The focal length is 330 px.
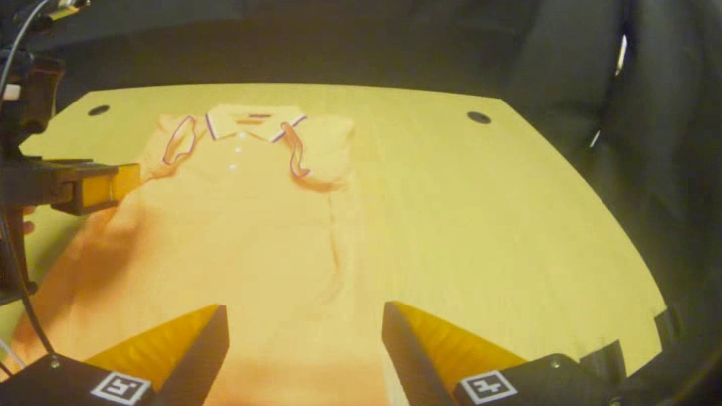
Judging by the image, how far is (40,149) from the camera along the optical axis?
1.187 feet

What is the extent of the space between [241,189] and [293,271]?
0.481 ft

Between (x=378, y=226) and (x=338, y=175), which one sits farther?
(x=338, y=175)

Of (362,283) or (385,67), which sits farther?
(385,67)

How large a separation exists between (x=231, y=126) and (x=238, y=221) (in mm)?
229

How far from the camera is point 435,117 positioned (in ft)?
1.980

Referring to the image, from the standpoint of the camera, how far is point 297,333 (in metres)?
0.245

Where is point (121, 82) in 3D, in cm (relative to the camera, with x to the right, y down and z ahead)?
(-58.4, -33.7, 57.0)

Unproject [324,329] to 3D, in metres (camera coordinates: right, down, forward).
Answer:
(-0.027, 0.124, 0.252)

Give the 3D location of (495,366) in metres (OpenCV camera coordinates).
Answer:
(0.051, 0.066, 0.092)

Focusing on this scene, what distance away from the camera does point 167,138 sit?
411 mm

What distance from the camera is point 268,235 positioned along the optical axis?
0.326m

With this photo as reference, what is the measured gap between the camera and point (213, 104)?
54.9 cm

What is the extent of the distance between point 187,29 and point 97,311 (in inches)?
25.44

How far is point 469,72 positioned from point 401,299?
64.6cm

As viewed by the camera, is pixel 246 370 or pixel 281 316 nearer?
pixel 246 370

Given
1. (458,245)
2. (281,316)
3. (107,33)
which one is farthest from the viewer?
(107,33)

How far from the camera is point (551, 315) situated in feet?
0.926

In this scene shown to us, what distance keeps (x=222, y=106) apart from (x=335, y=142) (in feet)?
0.781

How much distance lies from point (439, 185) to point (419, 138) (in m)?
0.135

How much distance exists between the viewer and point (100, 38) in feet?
1.526

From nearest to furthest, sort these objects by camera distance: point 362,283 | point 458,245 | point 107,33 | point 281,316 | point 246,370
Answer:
point 246,370, point 281,316, point 362,283, point 458,245, point 107,33

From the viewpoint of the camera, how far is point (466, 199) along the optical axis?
41.7 cm
